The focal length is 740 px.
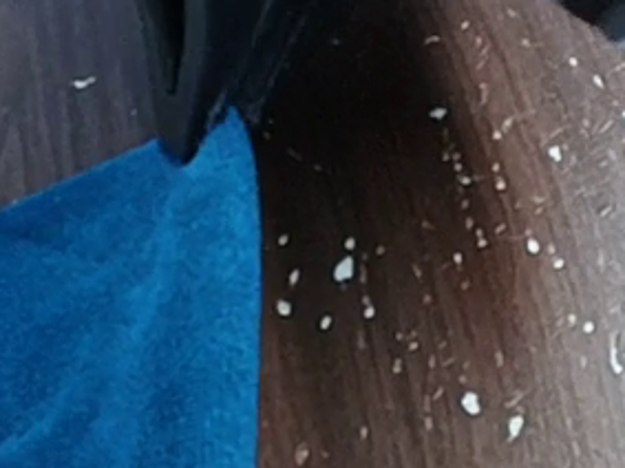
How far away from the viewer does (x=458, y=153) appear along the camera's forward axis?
0.167 metres

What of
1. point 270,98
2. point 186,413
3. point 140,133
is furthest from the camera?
point 140,133

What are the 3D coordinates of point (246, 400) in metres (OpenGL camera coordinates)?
(-0.013, -0.032, -0.140)

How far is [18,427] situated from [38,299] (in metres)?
0.032

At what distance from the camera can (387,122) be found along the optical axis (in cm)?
17.6

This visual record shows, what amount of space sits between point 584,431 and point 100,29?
175 mm

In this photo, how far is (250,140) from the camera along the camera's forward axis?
18.3 cm

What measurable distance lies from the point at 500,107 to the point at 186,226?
78mm

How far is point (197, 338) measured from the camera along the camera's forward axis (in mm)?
149

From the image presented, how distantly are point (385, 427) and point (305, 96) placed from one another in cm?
8.5

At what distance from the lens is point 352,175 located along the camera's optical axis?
6.75 inches

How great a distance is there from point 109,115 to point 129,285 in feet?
0.194

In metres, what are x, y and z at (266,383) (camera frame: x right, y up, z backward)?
(-0.010, -0.031, -0.154)

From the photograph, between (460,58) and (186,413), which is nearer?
(186,413)

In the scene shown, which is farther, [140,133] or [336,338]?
[140,133]

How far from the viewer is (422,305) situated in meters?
0.154

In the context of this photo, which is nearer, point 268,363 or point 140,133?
point 268,363

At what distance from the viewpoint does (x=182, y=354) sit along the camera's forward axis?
0.487ft

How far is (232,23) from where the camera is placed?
5.62 inches

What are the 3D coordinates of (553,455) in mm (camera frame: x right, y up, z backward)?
(47, -41, -134)

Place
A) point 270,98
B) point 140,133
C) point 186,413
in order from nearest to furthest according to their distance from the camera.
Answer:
point 186,413
point 270,98
point 140,133

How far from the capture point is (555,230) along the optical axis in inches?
6.06
